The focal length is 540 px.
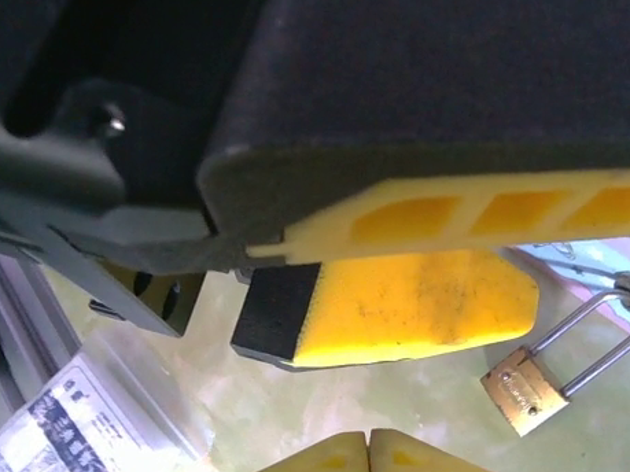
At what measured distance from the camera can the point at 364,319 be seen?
0.437 feet

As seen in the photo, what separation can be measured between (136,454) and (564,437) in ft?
0.611

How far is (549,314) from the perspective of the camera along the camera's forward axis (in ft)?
0.802

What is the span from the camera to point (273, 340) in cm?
13.2

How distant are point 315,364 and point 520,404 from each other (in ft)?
0.416

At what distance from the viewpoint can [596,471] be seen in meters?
0.212

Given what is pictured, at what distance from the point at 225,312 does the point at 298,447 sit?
0.259ft

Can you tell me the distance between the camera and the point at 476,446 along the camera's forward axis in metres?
0.228

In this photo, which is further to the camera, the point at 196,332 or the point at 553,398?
the point at 196,332

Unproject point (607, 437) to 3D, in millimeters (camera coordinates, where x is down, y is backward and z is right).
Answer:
(87, -217, 126)

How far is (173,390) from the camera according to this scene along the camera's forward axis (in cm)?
27.0

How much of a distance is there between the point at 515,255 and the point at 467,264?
138 millimetres

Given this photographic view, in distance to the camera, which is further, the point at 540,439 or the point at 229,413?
the point at 229,413

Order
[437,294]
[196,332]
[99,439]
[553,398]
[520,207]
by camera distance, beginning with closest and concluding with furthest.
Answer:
[520,207]
[437,294]
[553,398]
[99,439]
[196,332]

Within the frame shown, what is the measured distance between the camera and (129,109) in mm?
45

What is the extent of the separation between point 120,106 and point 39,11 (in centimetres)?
1.1

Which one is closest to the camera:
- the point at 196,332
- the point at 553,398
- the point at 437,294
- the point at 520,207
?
the point at 520,207

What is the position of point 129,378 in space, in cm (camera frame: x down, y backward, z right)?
(7.0, -27.0, -9.1)

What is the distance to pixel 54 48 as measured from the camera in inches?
1.82

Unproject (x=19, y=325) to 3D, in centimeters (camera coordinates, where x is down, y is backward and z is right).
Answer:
(4.9, -30.1, -16.0)

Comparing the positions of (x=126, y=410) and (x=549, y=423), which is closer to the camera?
(x=549, y=423)

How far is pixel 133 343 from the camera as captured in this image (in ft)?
0.933

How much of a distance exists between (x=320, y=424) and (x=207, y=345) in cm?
7.2
